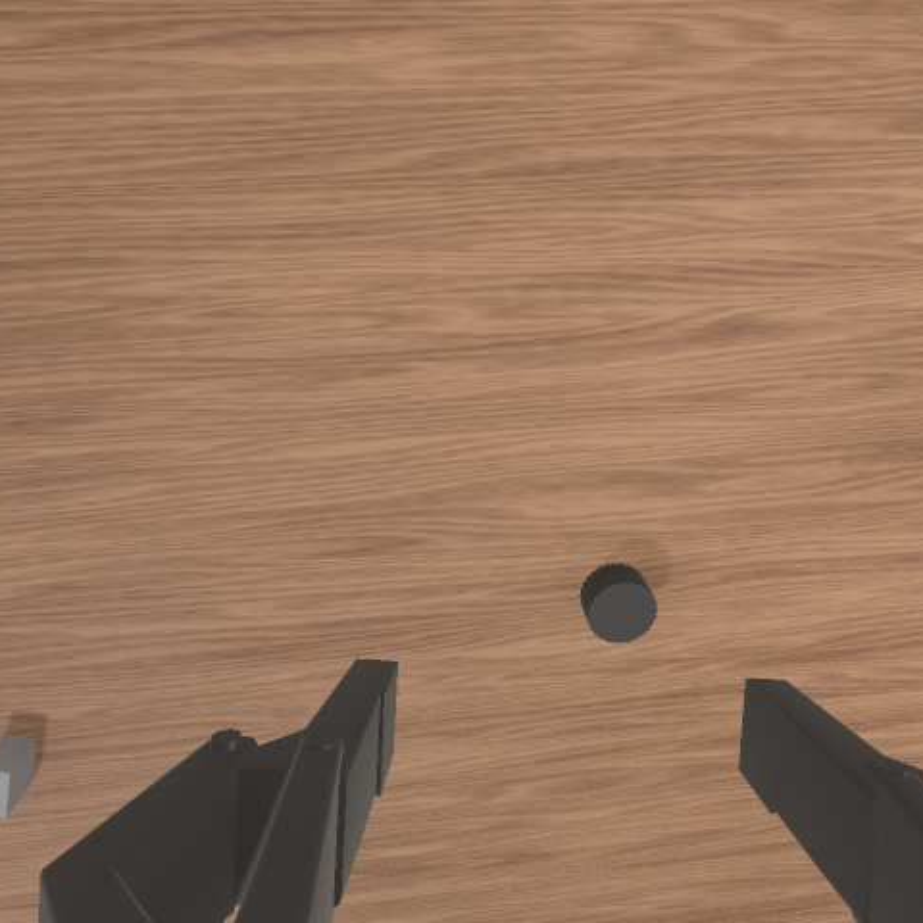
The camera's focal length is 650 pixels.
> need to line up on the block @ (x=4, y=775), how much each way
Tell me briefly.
0.310 meters left and 0.141 meters down, roughly.
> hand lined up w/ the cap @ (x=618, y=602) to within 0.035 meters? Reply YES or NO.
NO
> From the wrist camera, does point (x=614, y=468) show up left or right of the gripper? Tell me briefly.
Right, that's it.
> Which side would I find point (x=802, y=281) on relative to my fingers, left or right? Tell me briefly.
right
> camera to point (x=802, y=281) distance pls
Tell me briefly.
That's 0.359 meters.
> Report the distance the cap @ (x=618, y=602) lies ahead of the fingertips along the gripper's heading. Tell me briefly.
The cap @ (x=618, y=602) is 0.239 meters ahead.
